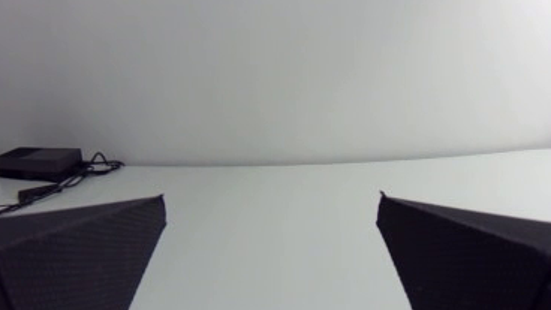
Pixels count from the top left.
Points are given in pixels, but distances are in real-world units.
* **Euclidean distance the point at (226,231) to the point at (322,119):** 387 millimetres
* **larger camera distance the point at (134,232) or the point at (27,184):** The point at (27,184)
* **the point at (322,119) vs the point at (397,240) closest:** The point at (397,240)
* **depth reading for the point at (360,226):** 499 millimetres
